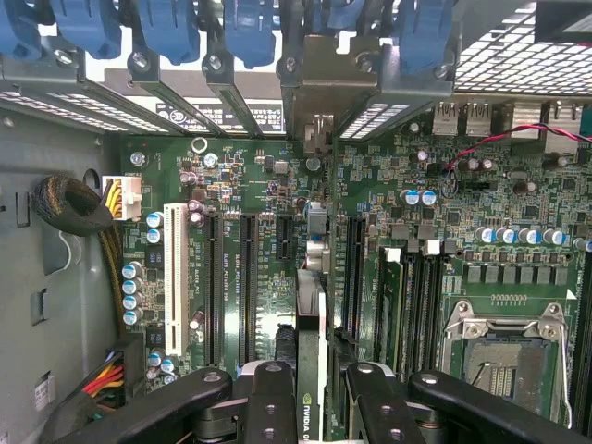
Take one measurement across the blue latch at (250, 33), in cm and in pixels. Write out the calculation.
True size ≈ 1.1 cm
Edges: (225, 35), (273, 33)
Size in the image = √((273 − 225)² + (35 − 33)²) = 48 px
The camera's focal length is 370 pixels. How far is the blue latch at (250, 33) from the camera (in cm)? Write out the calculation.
Distance = focal length × true size / size in the image = 370 × 1.1 / 48 = 8.5 cm
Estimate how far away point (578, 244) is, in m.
0.213
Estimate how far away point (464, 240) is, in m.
0.213
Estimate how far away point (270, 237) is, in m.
0.213
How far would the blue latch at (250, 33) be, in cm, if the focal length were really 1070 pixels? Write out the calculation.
Distance = focal length × true size / size in the image = 1070 × 1.1 / 48 = 24.5 cm
